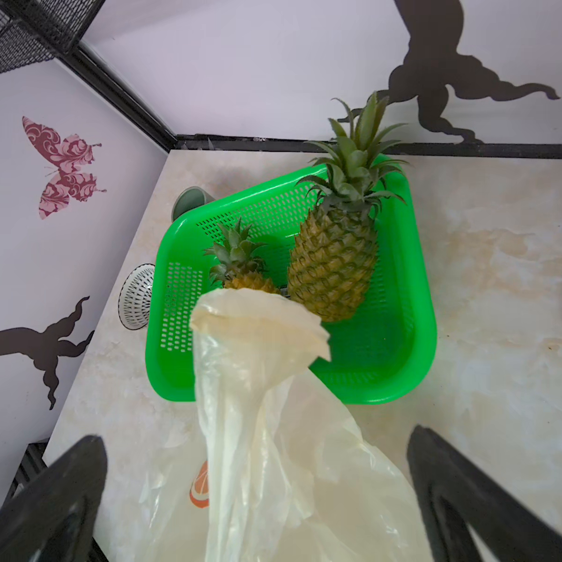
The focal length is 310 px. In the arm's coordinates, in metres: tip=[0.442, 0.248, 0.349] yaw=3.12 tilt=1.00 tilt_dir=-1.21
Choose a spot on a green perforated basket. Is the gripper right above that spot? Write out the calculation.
Green perforated basket: at (383, 344)
Going straight down, the gripper lands at: (402, 433)
Offset right in the image ~ -0.005 m
Offset up in the image ~ 0.093 m
Image right, in the arm's axes = (cos(yaw), sin(yaw)) = (cos(3.12), sin(3.12)) = (-1.000, 0.022)
Image up, in the arm's axes = (-sin(yaw), cos(yaw)) = (-0.022, -1.000)
Move = offset right * image right + offset up * image up = -0.005 * (-1.000, 0.022) + 0.093 * (-0.022, -1.000) = (0.003, -0.093) m
New position = tip + move = (0.442, 0.248) + (0.003, -0.093) = (0.445, 0.155) m
Distance to move = sqrt(0.003**2 + (-0.093)**2) = 0.093 m
Lined up (within 0.02 m)? 0.093 >= 0.02, so no
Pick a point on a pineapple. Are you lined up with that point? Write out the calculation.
Pineapple: at (336, 242)
Going straight down, the gripper lands at: (402, 433)
Offset right in the image ~ -0.019 m
Offset up in the image ~ 0.171 m
Image right, in the arm's axes = (cos(yaw), sin(yaw)) = (cos(3.12), sin(3.12)) = (-1.000, 0.022)
Image up, in the arm's axes = (-sin(yaw), cos(yaw)) = (-0.022, -1.000)
Move = offset right * image right + offset up * image up = -0.019 * (-1.000, 0.022) + 0.171 * (-0.022, -1.000) = (0.015, -0.171) m
New position = tip + move = (0.442, 0.248) + (0.015, -0.171) = (0.457, 0.077) m
Distance to move = sqrt(0.015**2 + (-0.171)**2) = 0.172 m
Lined up (within 0.02 m)? 0.172 >= 0.02, so no
